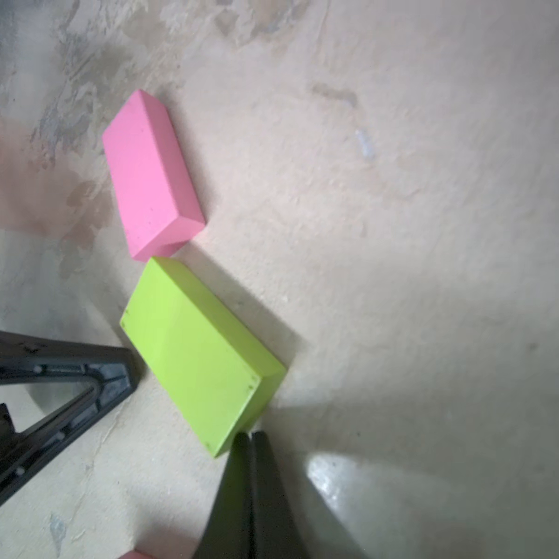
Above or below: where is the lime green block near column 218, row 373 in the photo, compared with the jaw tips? above
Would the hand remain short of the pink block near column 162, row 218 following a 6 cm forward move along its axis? no
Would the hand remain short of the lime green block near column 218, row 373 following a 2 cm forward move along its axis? no
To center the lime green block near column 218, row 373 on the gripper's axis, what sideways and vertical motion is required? left: 1.1 cm / up: 2.3 cm
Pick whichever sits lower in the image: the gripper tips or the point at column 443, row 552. the point at column 443, row 552
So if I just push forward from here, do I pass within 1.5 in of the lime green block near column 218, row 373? yes
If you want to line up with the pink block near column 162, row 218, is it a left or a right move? left
